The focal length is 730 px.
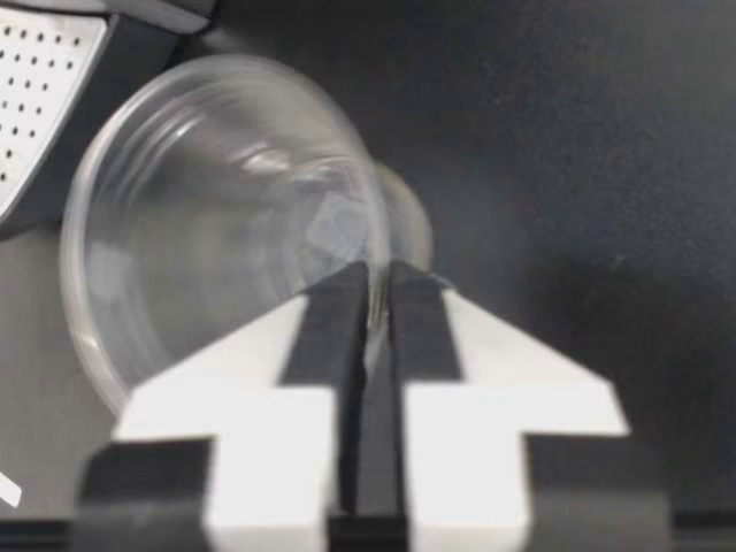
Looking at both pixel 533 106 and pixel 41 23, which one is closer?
pixel 533 106

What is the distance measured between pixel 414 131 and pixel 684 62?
0.08m

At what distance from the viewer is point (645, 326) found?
0.635ft

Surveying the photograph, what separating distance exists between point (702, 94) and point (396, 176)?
87 mm

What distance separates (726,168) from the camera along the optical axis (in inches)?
7.31

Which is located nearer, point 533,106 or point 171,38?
point 533,106

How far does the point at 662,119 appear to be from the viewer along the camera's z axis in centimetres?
19.2

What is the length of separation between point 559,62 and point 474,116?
0.03 metres

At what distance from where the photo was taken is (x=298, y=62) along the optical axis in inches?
9.54

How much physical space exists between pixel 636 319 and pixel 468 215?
5.5cm

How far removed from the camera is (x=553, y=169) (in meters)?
0.20

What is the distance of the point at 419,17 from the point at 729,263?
4.49 inches

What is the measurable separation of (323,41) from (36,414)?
187mm

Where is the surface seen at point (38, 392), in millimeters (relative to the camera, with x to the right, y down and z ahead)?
(-132, 43, 295)

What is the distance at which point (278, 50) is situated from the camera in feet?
0.81

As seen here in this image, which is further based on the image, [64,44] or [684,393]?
[64,44]

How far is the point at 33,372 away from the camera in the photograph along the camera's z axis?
0.30 m

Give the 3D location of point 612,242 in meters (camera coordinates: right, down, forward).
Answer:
(0.067, -0.012, 0.198)

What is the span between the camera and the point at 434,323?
8.9cm

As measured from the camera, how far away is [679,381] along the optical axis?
190 mm

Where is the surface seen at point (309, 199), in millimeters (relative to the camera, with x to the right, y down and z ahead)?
(-15, -23, 198)
